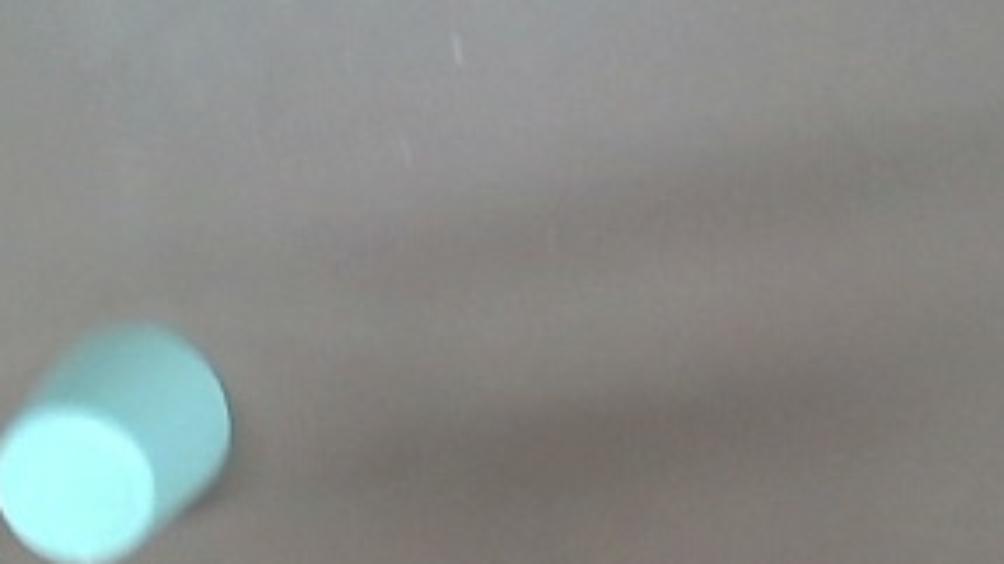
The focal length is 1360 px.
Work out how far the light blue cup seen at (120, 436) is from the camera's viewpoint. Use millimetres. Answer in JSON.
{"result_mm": 461}
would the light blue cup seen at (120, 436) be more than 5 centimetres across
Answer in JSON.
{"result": true}
